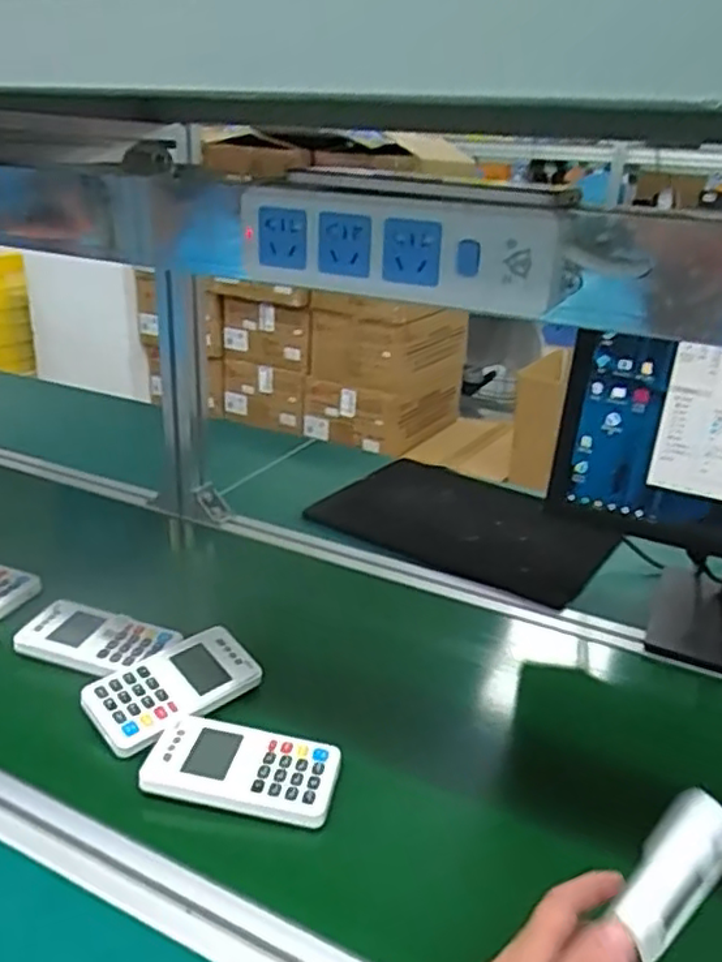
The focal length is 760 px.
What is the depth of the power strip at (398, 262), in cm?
43.2
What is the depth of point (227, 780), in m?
0.56
